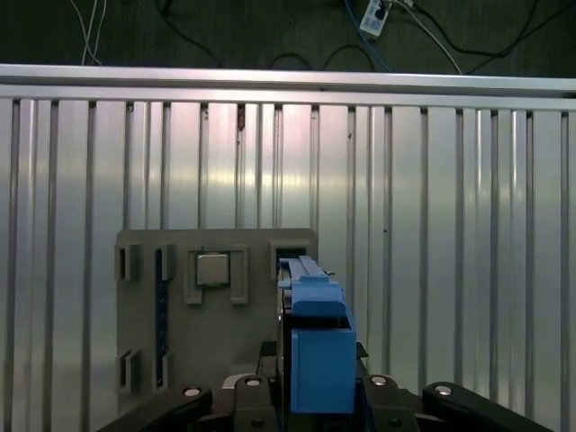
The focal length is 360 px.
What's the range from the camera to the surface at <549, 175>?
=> ~394 mm
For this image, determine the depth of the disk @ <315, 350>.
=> ~112 mm
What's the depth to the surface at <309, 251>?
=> ~365 mm
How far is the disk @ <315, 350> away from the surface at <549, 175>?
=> ~410 mm
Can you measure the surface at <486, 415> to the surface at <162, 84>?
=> ~401 mm
